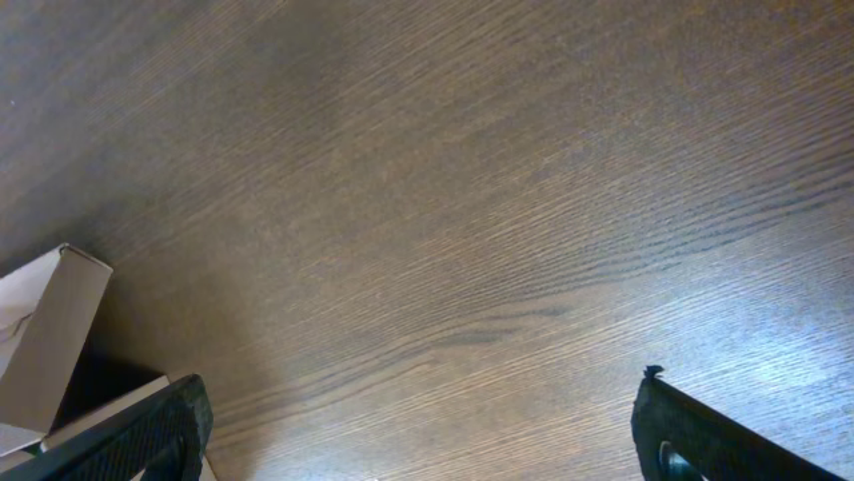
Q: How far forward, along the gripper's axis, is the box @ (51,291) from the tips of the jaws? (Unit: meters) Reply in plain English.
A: Along where the gripper points, the separation between its tips and the box @ (51,291) is 0.191 m.
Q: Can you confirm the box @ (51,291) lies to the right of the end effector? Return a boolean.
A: False
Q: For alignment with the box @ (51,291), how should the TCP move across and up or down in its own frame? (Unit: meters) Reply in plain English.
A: The sideways and vertical offset from the gripper's axis to the box @ (51,291) is 0.269 m left and 0.092 m down.
